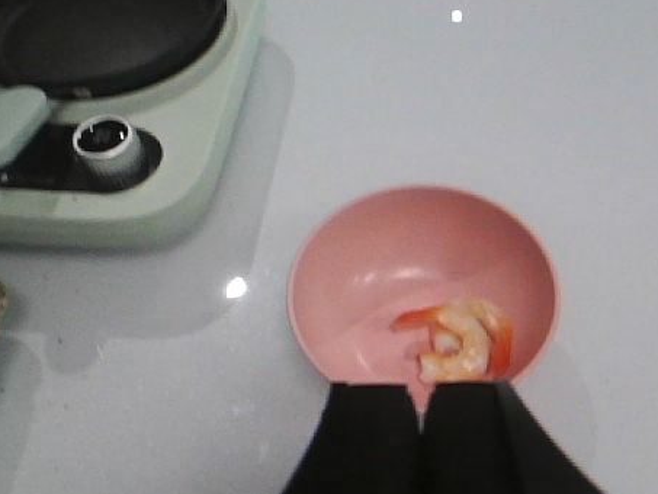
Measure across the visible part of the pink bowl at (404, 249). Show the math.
Actual span ≈ 13.3 cm
Edges: (296, 335), (544, 251)
Span in the image = √((544 − 296)² + (335 − 251)²) = 262 px
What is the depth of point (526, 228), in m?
0.38
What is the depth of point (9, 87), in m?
0.43
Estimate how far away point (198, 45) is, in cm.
44.7
